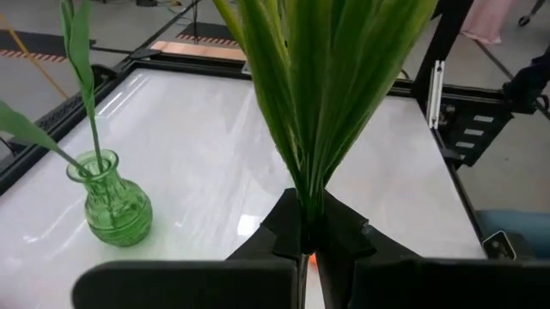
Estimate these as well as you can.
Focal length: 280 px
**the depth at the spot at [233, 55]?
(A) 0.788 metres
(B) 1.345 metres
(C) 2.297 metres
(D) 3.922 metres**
A

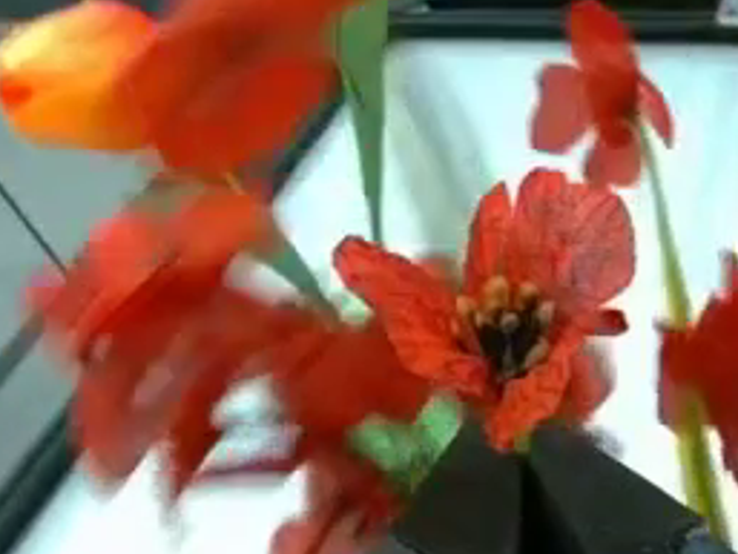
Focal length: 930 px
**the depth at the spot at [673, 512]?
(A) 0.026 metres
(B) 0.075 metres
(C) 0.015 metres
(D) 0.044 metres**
B

